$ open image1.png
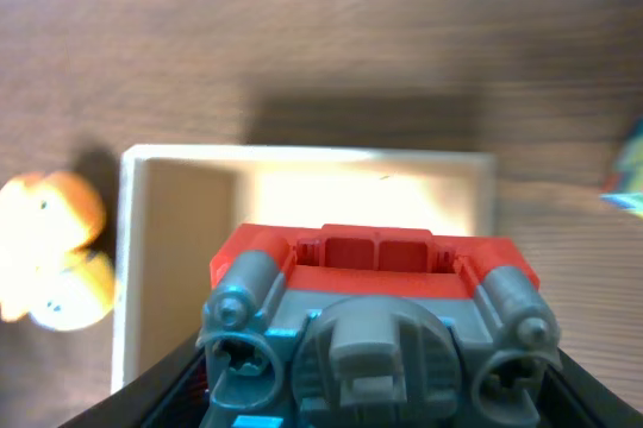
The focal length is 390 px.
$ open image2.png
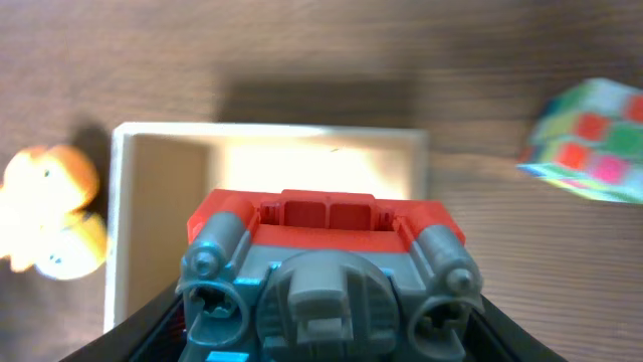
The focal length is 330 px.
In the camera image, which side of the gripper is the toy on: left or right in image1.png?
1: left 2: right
1
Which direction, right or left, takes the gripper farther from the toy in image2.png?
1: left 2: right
2
